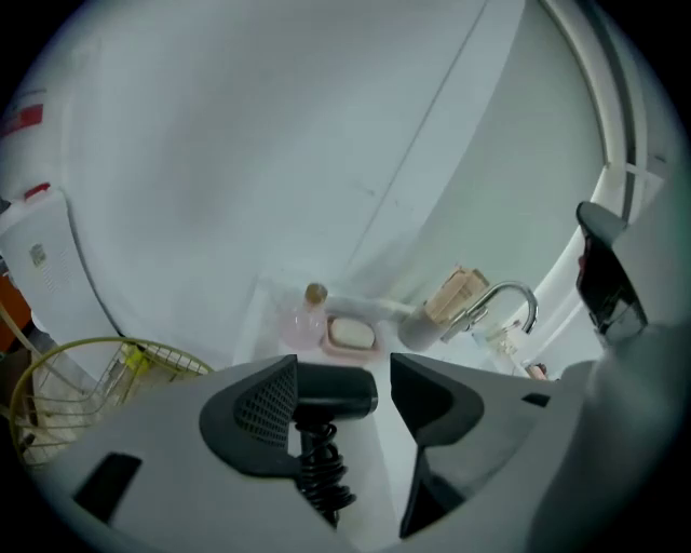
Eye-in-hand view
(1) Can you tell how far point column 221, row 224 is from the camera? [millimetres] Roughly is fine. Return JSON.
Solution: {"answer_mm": 248}
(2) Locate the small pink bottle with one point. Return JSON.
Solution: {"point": [311, 317]}
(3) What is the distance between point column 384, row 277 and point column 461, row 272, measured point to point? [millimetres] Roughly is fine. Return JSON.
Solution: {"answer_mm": 172}
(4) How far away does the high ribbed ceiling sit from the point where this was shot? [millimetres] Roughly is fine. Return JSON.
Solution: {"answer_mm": null}
